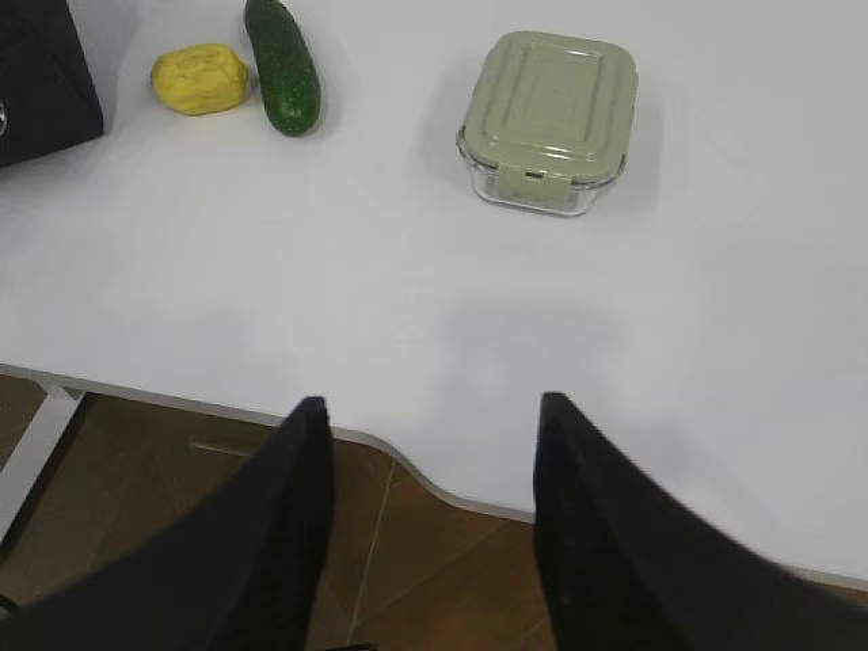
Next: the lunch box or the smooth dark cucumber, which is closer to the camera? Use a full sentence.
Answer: For the lunch box versus the smooth dark cucumber, closer to the camera is the lunch box.
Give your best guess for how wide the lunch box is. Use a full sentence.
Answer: The real-world width of the lunch box is close to 10.4 centimetres.
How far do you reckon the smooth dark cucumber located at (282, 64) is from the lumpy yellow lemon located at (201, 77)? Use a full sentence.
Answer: Taking depth into account, the smooth dark cucumber and the lumpy yellow lemon are 5.9 centimetres apart.
